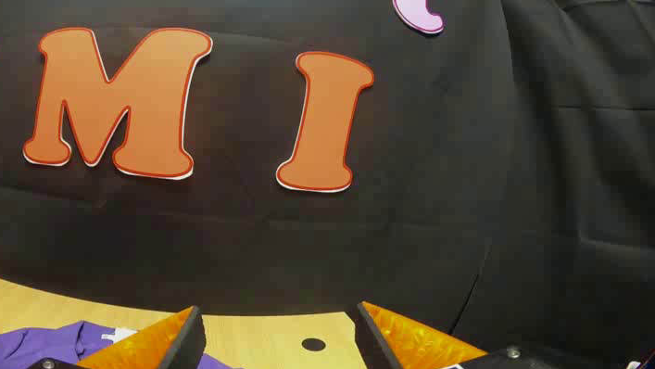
ok so the point at column 407, row 314 and the point at column 90, row 269, which one is further away from the camera in this shot
=> point at column 407, row 314
What is the distance between the point at column 90, row 269 and the table @ column 270, row 336, measured point to point in centimetres? Leave out the unit.
=> 42.4
Estimate depth: the point at column 70, row 178. [centimetres] Leave out the unit.
=> 38.7
For this image, is the camera closer to the point at column 144, row 17 or not, when compared with the point at column 430, row 110?
=> yes
